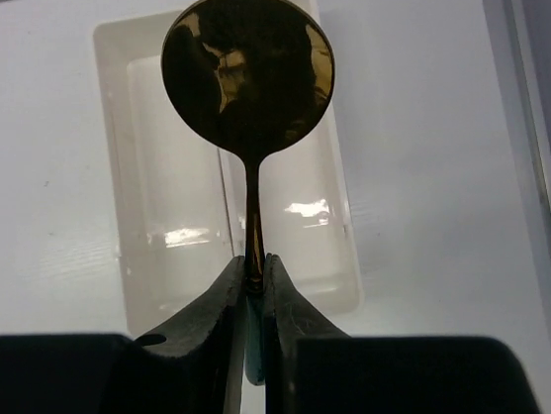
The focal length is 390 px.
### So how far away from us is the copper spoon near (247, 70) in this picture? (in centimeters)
I'd say 9.9 cm.

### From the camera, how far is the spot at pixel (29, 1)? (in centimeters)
The depth is 38.8 cm.

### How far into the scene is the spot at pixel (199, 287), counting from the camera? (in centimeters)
36.9 cm or so.

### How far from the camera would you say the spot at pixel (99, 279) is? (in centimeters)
37.5 cm or so.

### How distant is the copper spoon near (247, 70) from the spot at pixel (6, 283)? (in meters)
Close to 0.396 m.

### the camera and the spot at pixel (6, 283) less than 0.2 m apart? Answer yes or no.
no

